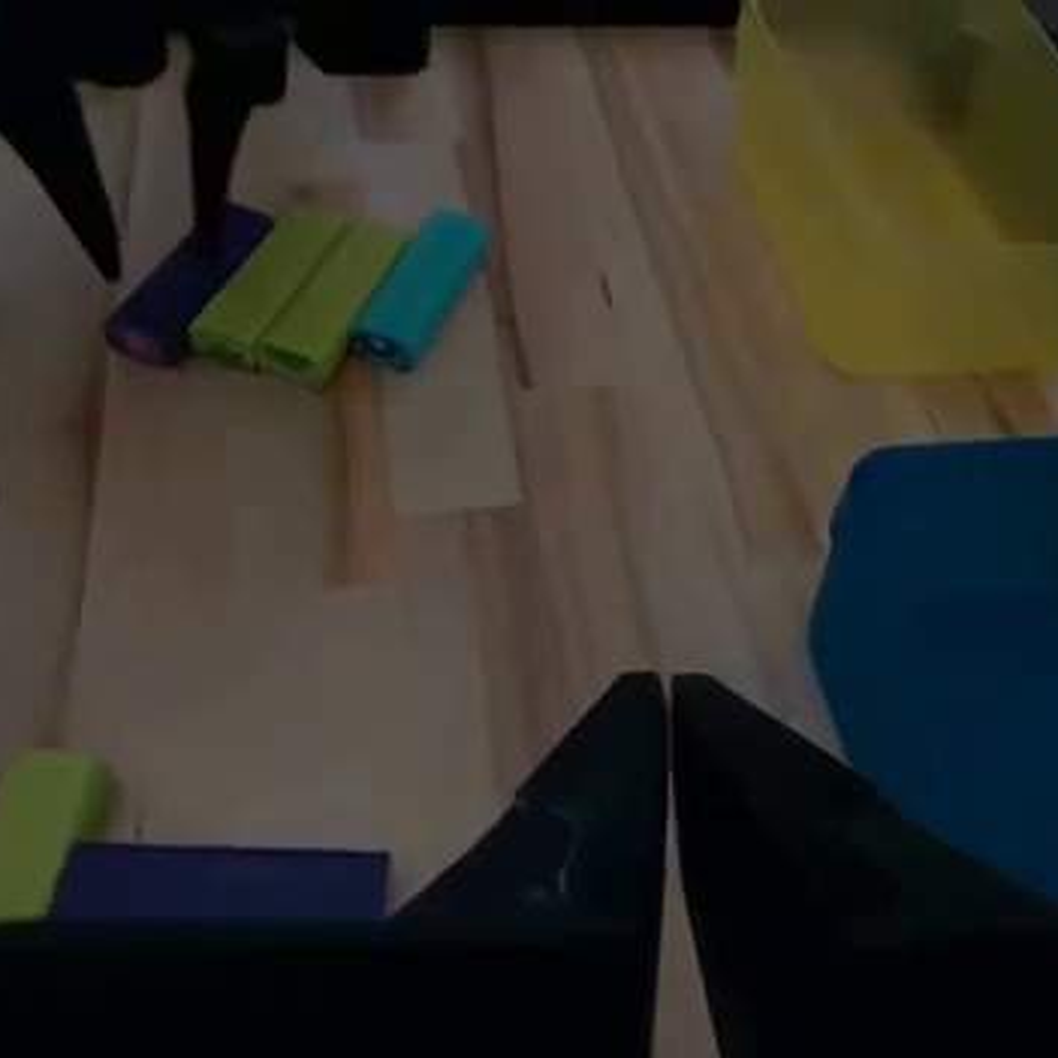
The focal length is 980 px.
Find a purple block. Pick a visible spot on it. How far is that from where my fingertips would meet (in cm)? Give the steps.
Where the fingertips would meet: pixel (666, 714), depth ≈ 10.9 cm
Purple block: pixel (125, 878), depth ≈ 23.0 cm
Forward = object depth - fingertip depth = 23.0 - 10.9 = 12.1 cm
Right of the fingertips ≈ -11.6 cm
Down from the fingertips ≈ 6.0 cm
Distance = √(forward² + right² + down²) = √(12.1² + (-11.6)² + 6.0²) = 17.8 cm
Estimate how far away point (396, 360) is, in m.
0.348
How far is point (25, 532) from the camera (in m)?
0.298
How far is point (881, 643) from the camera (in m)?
0.303
